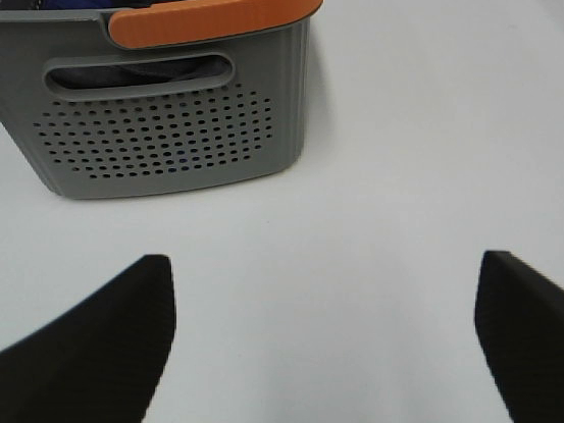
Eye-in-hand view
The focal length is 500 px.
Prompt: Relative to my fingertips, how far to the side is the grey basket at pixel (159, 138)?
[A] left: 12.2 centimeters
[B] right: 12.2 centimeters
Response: A

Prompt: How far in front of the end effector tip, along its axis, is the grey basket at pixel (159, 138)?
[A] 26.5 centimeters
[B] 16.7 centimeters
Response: A

